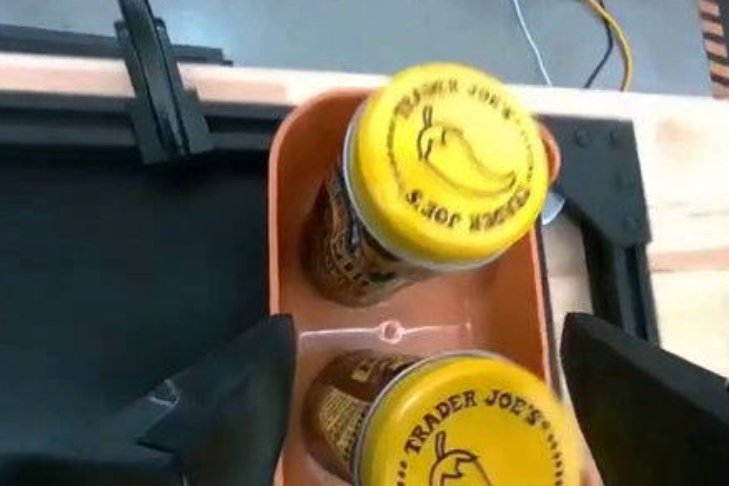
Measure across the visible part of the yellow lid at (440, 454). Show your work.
Actual size ≈ 4.9 cm
Edge pixels: (360, 454), (580, 454)
Size in pixels = 580 - 360 = 220 px
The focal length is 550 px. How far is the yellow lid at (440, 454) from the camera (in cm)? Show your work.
Distance = focal length × actual size / size in pixels = 550 × 4.9 / 220 = 12.2 cm
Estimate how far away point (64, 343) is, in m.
0.194
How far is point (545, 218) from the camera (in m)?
0.247
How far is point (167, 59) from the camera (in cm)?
19.3
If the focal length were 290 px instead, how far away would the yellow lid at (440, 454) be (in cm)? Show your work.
Distance = focal length × actual size / size in pixels = 290 × 4.9 / 220 = 6.5 cm
